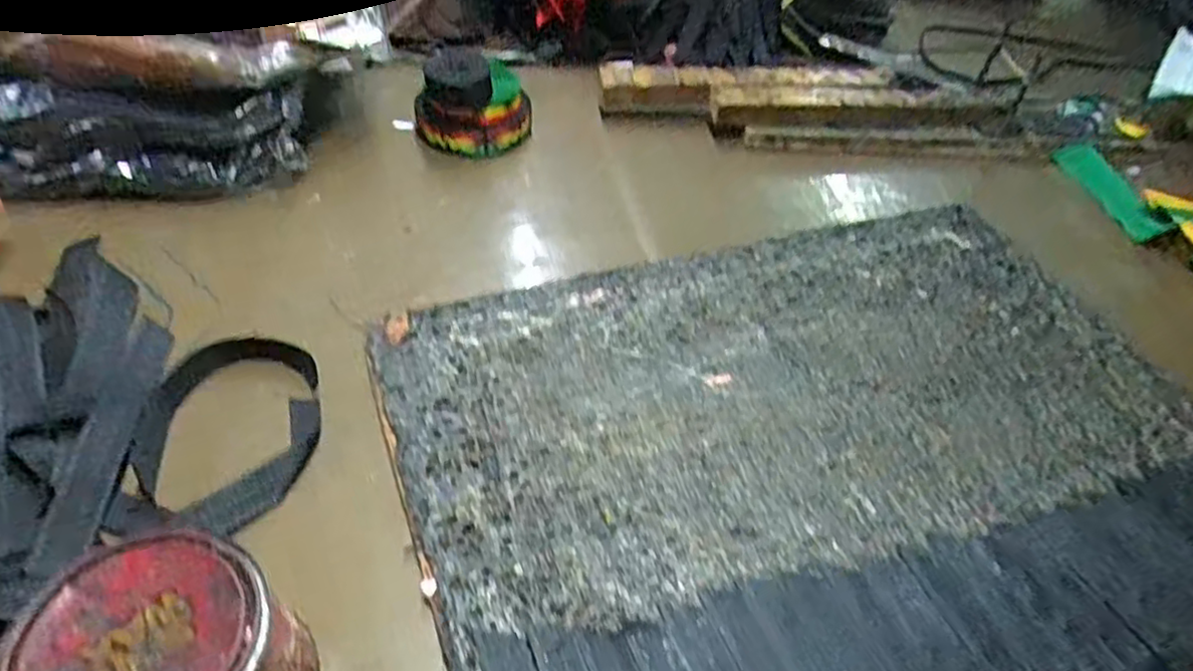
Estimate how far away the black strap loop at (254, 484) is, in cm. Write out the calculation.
Opposite edges: (101, 528), (313, 358)
Real size ≈ 18.0 cm
Size in pixels = √((313 − 101)² + (528 − 358)²) = 272 px
Focal length ≈ 680 px
Distance = focal length × real size / size in pixels = 680 × 18.0 / 272 = 45.0 cm
